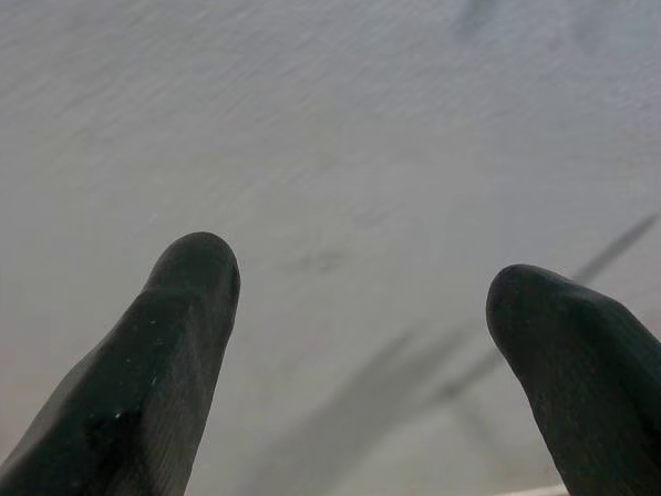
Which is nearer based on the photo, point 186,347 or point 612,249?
point 186,347

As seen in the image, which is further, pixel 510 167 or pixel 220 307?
pixel 510 167

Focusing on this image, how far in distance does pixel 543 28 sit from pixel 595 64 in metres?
0.032

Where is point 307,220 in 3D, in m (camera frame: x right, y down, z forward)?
(-0.011, -0.013, 0.223)

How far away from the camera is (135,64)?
16.0 cm

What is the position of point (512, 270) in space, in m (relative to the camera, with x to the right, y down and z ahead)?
(0.040, 0.005, 0.099)

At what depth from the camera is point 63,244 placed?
21.4 centimetres

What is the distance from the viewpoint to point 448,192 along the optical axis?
0.219m

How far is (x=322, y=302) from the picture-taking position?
0.271m

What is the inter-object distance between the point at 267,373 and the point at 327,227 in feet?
0.471

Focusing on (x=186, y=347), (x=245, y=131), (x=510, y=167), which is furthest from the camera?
(x=510, y=167)

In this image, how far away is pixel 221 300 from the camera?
0.091 meters

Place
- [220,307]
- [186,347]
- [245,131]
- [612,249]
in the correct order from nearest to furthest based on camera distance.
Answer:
[186,347]
[220,307]
[245,131]
[612,249]

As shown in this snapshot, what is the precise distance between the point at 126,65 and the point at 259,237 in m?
0.097

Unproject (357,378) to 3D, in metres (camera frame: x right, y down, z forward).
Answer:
(0.020, 0.099, 0.341)

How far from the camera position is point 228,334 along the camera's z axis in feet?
0.326

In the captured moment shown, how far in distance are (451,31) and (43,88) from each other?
0.492 ft

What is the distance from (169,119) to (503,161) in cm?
14.9

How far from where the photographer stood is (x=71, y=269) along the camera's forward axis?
0.226 metres

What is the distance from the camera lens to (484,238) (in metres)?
0.245

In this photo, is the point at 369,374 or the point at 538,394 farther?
the point at 369,374

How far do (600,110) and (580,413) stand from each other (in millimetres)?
175

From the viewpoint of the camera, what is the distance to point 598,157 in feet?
0.710
